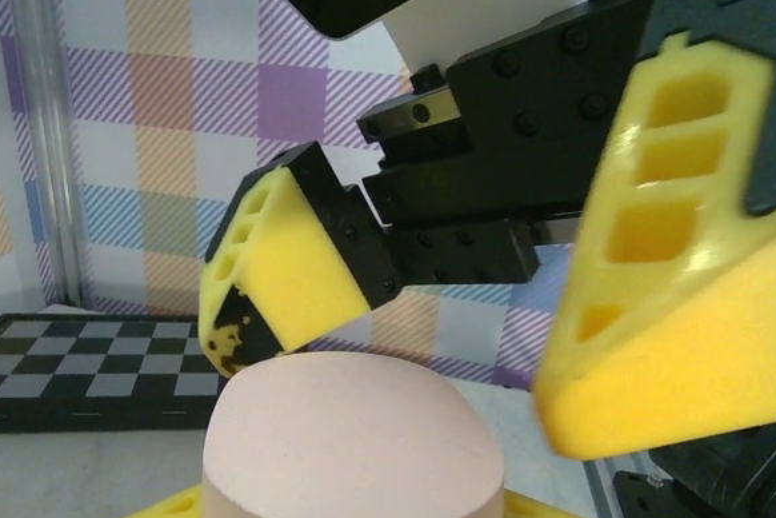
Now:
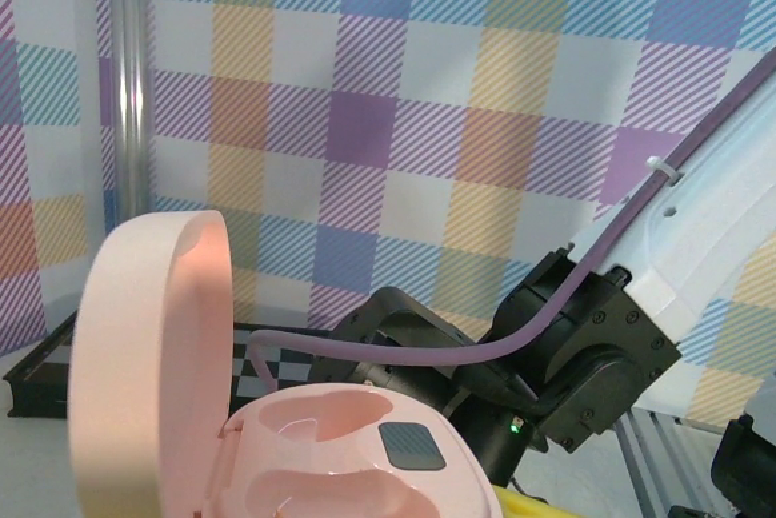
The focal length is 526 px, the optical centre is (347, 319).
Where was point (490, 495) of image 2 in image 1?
moved
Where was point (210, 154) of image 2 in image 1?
[136, 137]
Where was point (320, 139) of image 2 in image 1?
[251, 116]
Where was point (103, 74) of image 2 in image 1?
[8, 54]
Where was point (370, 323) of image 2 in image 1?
moved
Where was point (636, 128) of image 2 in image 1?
hidden
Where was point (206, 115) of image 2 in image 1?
[127, 95]
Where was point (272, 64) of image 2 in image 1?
[193, 37]
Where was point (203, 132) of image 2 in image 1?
[126, 114]
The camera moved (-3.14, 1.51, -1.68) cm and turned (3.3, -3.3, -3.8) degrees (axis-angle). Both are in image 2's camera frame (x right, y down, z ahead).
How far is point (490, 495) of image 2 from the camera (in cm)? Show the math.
Same point in image 1: it moved, so can't triangulate
Depth ≈ 6.8 cm
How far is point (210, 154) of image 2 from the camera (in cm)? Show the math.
Same point in image 1: (136, 137)
Lens distortion: small
Corrected for the turn = (136, 137) rotated by (-3.3, 3.3, 3.8) degrees = (185, 162)
Disparity in x = 185 - 210 = -25 px
Pixels from centre = 185 - 347 = -162 px
Depth = (focal length * move right - pixels from centre * move ahead) / disparity = (526 * (-3.14) - (-162) * (-1.68)) / (-25) = (-1651.64 - 272.16) / (-25) = -1923.8 / (-25) = 77.0 cm
